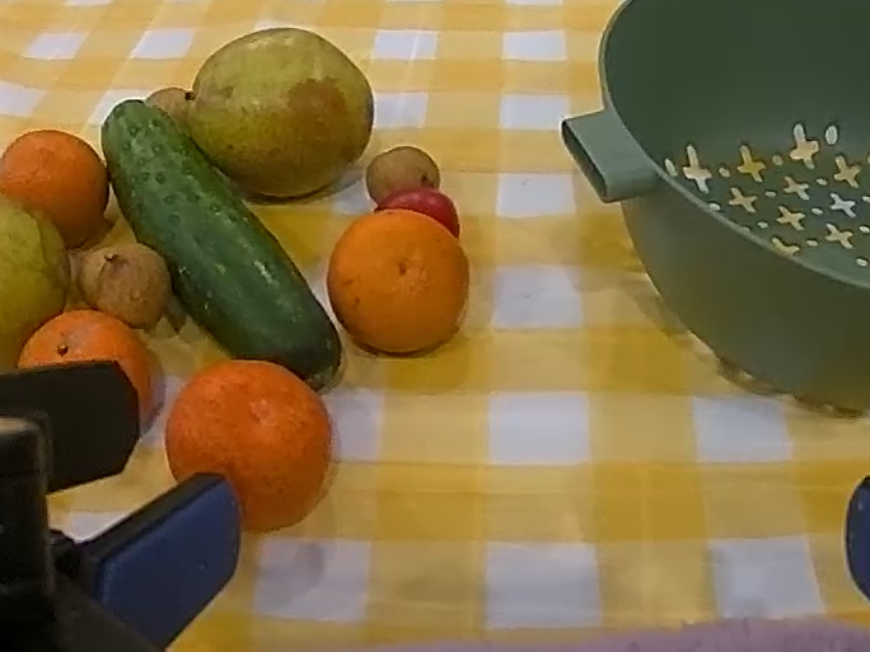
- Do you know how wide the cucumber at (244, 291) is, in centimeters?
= 3.5
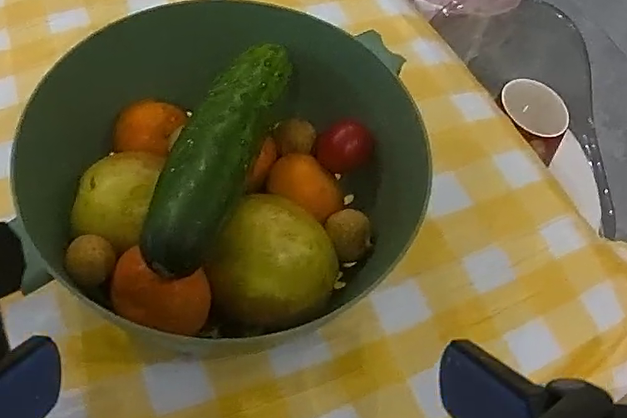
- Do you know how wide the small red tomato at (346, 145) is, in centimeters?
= 3.0
